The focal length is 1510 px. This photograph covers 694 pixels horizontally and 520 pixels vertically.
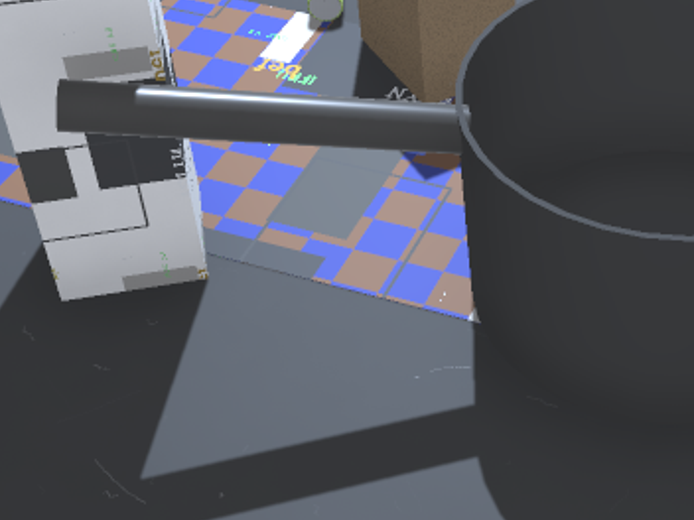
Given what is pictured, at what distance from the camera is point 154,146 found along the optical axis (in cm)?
70.6

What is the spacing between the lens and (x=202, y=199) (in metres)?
0.810

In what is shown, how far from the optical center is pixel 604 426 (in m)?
0.670

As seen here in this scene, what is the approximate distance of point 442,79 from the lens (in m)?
0.845

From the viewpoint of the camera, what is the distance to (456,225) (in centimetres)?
77.7

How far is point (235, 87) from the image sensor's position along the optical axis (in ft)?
2.888

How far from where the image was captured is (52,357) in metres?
0.736

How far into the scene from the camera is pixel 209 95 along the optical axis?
2.132 ft

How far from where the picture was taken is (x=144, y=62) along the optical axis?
26.56 inches
